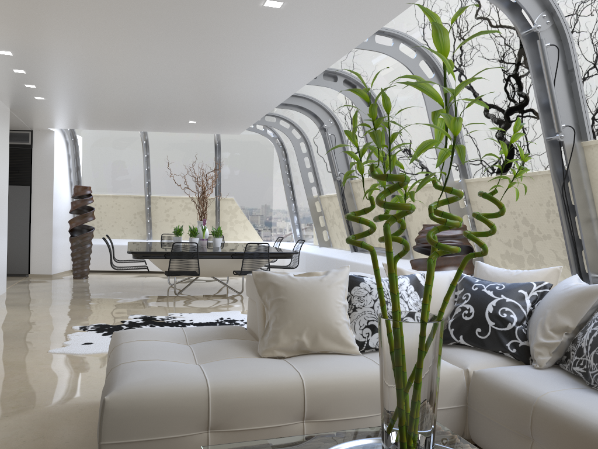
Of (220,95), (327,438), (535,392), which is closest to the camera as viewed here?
(327,438)

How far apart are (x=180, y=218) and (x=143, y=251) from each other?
4.67 meters

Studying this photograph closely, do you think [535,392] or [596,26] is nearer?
[535,392]

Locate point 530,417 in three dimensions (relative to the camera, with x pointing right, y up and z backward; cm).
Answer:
(105, -87, -234)

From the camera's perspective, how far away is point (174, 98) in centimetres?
724

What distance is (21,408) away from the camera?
3280mm

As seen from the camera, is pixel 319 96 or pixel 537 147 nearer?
pixel 537 147

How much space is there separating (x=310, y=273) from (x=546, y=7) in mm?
2912

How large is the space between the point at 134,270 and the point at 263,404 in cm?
960

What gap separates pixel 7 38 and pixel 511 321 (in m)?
5.03

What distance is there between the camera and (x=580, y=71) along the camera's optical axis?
4.11 m

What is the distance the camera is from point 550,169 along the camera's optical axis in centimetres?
426

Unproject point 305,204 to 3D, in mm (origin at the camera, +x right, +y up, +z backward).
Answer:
(146, 425, -11257)

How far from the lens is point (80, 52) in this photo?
530cm

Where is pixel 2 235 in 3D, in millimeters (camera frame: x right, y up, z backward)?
(-4523, -173, -7888)

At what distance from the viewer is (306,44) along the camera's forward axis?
491cm

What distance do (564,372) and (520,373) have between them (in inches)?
9.4

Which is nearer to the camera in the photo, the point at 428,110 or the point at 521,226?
the point at 521,226

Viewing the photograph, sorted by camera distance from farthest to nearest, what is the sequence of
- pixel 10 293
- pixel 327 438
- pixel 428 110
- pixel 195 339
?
pixel 10 293 > pixel 428 110 > pixel 195 339 > pixel 327 438

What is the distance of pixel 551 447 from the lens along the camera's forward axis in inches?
87.3

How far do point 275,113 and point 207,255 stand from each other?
11.4 feet

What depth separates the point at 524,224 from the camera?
5.07m

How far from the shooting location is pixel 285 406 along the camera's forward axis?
245 centimetres
